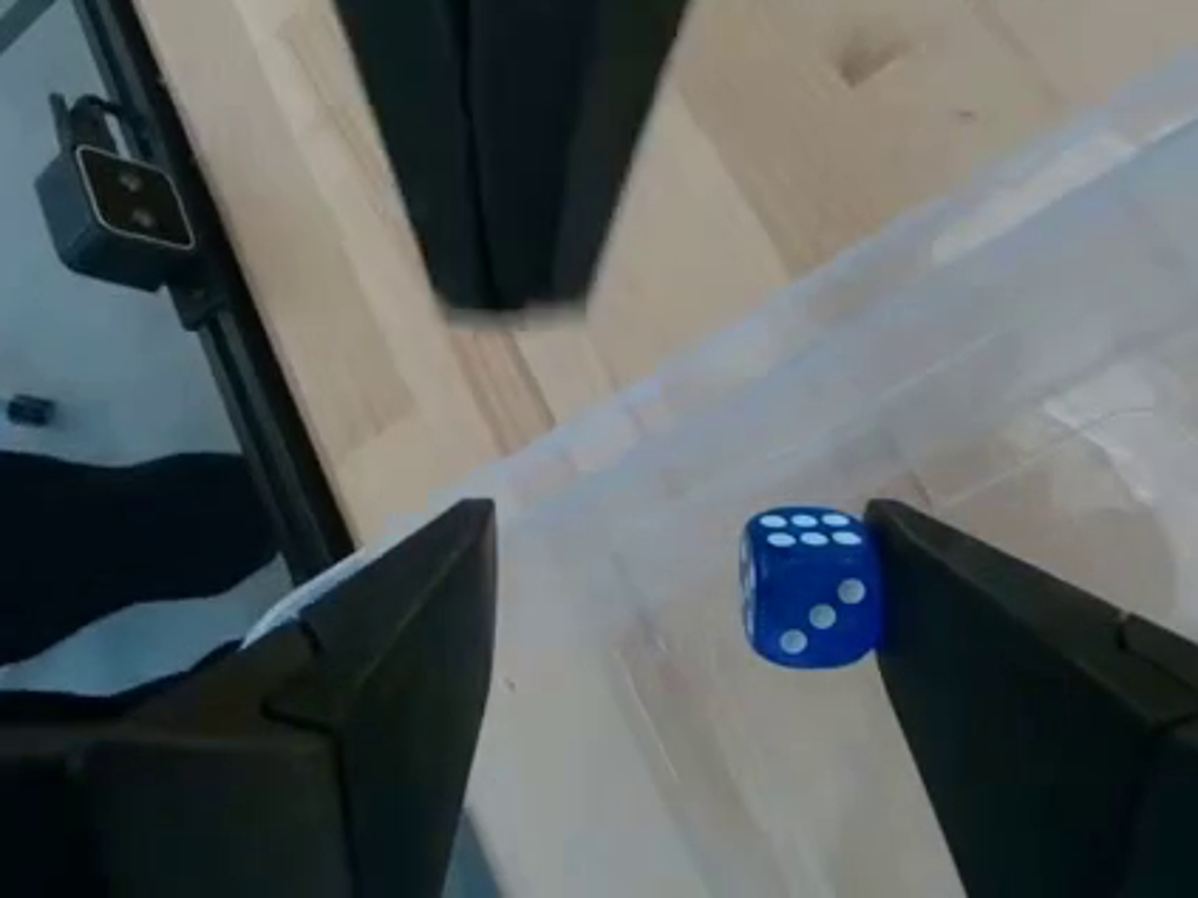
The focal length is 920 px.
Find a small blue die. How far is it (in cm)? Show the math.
Location: (811, 584)
Edges: (812, 508), (812, 669)
Span in the image = 669 - 508 = 161 px
Physical span: about 1.8 cm
Depth = focal length * physical span / span in the image = 920 * 1.8 / 161 = 10.3 cm
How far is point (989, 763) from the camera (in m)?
0.080
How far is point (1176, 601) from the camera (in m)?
0.245
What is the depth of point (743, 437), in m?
0.295
